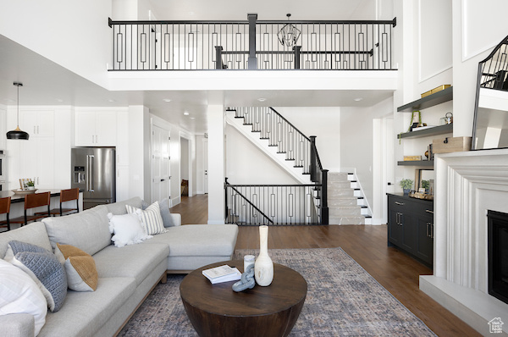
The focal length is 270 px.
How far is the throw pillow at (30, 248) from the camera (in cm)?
175.1
